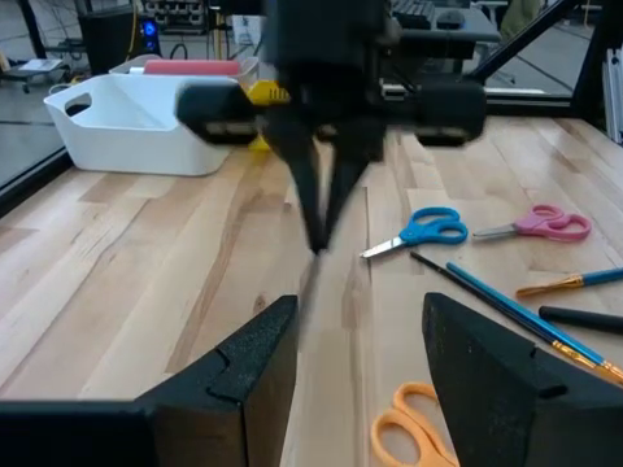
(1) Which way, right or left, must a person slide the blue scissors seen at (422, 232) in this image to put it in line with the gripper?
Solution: Left
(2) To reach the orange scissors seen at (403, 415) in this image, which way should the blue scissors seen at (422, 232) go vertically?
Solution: Down
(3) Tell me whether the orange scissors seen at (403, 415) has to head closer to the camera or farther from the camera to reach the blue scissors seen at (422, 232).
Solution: Farther
